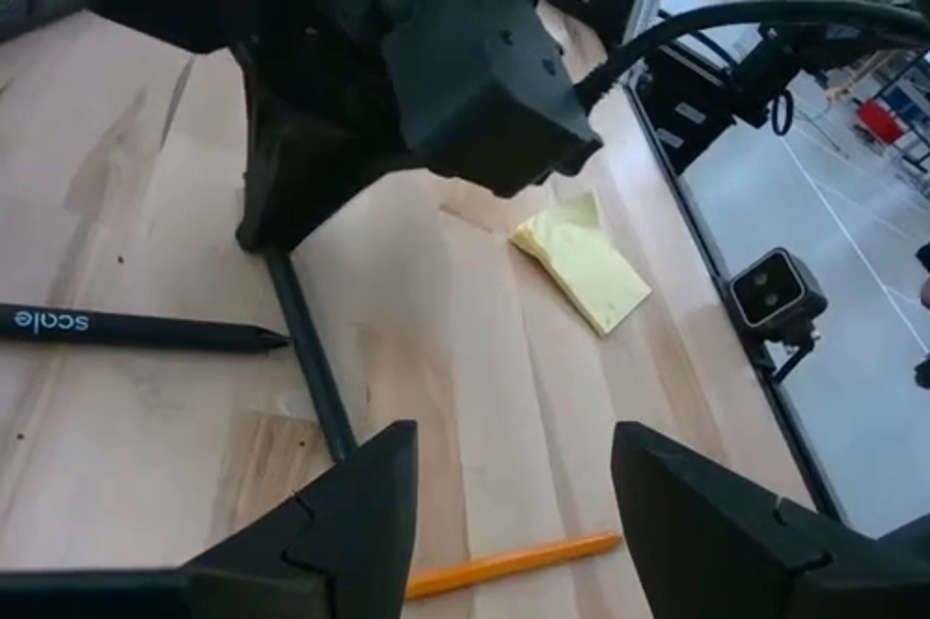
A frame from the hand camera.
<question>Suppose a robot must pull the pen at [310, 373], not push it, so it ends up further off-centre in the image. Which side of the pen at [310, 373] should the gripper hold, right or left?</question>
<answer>Left.</answer>
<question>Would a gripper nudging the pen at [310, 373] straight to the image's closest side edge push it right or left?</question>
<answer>Left.</answer>
